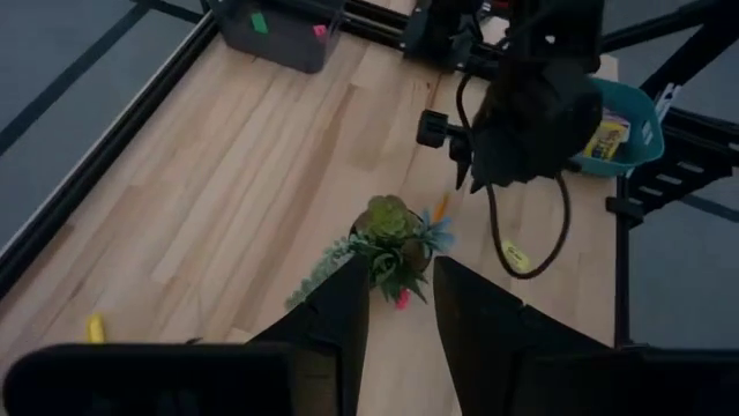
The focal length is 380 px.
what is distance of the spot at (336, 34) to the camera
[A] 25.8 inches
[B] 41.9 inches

[A]

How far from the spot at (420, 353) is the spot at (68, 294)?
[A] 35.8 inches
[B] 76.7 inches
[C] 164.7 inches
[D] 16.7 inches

[D]

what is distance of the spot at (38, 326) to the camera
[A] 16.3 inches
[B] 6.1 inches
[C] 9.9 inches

[A]

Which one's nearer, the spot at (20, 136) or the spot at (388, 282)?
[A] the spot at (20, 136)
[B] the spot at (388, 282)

[B]

